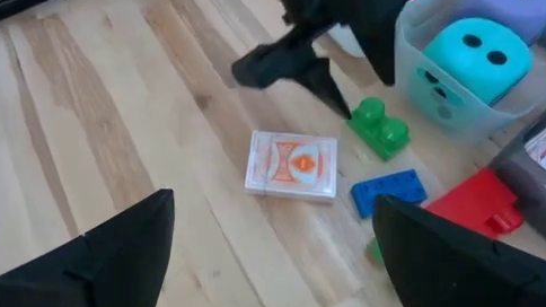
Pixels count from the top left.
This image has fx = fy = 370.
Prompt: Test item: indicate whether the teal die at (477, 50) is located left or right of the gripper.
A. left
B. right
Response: B.

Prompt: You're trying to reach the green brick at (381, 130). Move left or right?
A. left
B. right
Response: B.

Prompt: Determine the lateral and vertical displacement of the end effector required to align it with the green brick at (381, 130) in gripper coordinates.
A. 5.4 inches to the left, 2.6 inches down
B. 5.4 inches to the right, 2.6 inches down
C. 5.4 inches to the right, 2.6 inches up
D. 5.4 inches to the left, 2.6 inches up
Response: B.

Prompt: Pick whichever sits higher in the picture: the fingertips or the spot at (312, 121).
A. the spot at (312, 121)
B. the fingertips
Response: A.

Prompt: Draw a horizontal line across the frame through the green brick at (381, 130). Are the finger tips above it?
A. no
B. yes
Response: A.

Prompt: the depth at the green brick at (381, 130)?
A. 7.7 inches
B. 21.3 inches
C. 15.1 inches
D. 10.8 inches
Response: C.

